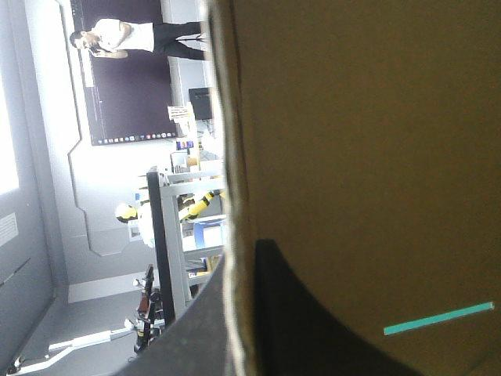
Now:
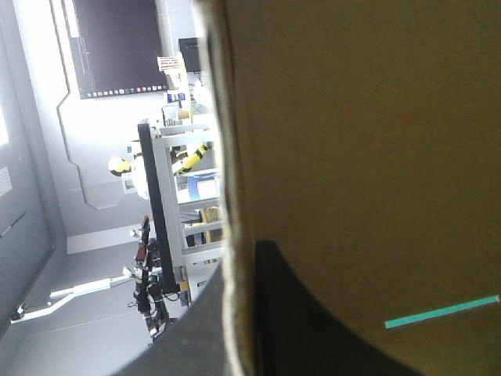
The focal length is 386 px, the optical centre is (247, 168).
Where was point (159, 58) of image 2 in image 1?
[169, 107]
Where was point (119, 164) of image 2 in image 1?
[126, 211]
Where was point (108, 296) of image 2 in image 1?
[108, 350]
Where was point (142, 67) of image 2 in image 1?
[152, 116]
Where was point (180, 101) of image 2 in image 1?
[188, 148]
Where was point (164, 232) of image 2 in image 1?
[168, 280]
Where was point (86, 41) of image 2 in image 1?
[100, 90]
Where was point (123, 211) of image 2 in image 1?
[127, 258]
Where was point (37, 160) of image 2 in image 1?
[45, 206]
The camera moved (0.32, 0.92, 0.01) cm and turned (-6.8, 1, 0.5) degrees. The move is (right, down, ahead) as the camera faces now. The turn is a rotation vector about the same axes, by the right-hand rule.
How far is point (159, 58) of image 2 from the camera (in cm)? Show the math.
Same point in image 1: (169, 107)
Lens distortion: small
Corrected for the turn = (169, 107) rotated by (6.8, -1, -0.5) degrees = (159, 59)
Disparity in y = 59 − 58 = 1 px, too small to triangulate
Estimated depth ≈ 361.8 cm
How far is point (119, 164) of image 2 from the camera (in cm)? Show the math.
Same point in image 1: (126, 211)
Lens distortion: small
Corrected for the turn = (126, 211) rotated by (6.8, -1, -0.5) degrees = (120, 166)
Disparity in y = 166 − 164 = 2 px, too small to triangulate
Estimated depth ≈ 277.9 cm
